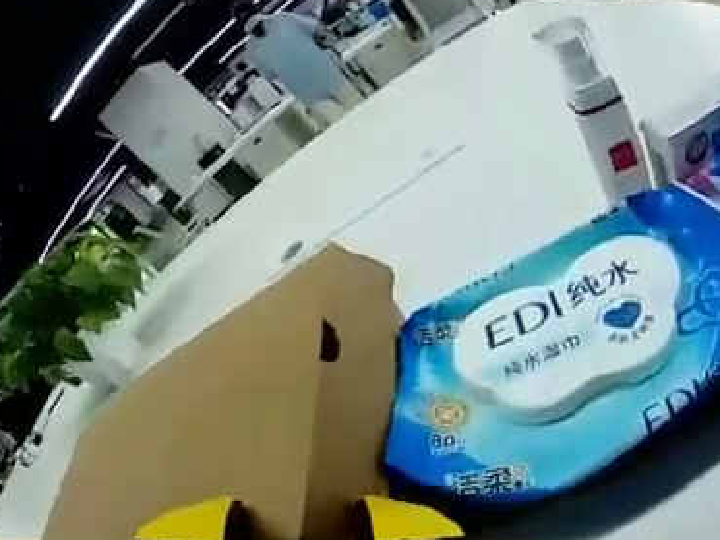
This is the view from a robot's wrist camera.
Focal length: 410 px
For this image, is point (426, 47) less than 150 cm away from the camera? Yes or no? no
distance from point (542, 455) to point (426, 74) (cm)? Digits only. 82.3
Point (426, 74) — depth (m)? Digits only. 0.786
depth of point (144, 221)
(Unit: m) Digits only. 5.111
